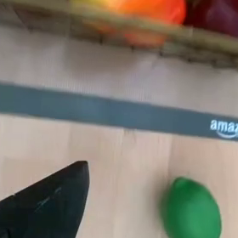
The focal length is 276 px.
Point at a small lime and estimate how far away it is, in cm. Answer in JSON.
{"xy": [192, 217], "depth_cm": 21.5}
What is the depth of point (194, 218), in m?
0.21
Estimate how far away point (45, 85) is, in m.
0.23
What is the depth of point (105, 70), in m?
0.24
